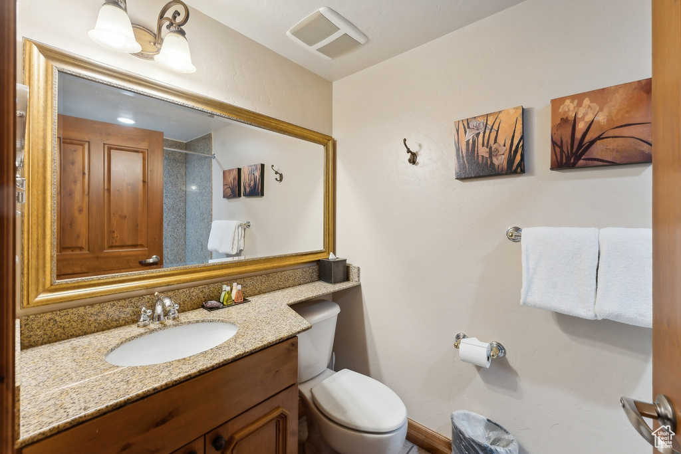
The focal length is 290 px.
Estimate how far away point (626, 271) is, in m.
1.039
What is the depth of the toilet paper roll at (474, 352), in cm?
138.3
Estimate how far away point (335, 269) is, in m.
1.938
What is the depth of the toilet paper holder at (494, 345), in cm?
140.1
